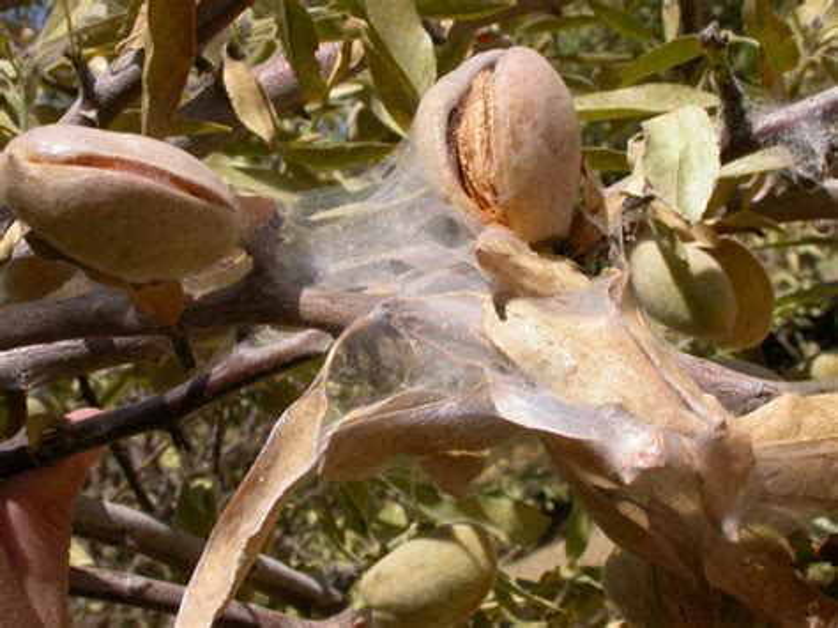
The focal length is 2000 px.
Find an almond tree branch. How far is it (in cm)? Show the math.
Location: (190, 552)
Opposite edges: (76, 513), (342, 602)
Size in the image = √((342 − 76)² + (602 − 513)²) = 280 px
Physical size ≈ 7.8 cm
Depth = focal length × physical size / size in the image = 2000 × 7.8 / 280 = 55.7 cm
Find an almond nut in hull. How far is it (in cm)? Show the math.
Location: (504, 142)
Opposite edges: (464, 64), (552, 236)
Size in the image = √((552 − 464)² + (236 − 64)²) = 193 px
Physical size ≈ 3.8 cm
Depth = focal length × physical size / size in the image = 2000 × 3.8 / 193 = 39.4 cm
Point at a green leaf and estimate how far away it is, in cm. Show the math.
Location: (640, 101)
Opposite edges: (577, 107), (713, 94)
Size in the image = √((713 − 577)² + (107 − 94)²) = 137 px
Physical size ≈ 3.3 cm
Depth = focal length × physical size / size in the image = 2000 × 3.3 / 137 = 48.2 cm
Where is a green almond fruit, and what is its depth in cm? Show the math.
Location: (746, 296)
Opposite edges: (736, 241), (754, 345)
Size in the image = √((754 − 736)² + (345 − 241)²) = 106 px
Physical size ≈ 2.5 cm
Depth = focal length × physical size / size in the image = 2000 × 2.5 / 106 = 47.2 cm
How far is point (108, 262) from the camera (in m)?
0.369
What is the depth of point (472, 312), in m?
0.378
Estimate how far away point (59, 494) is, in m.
0.464
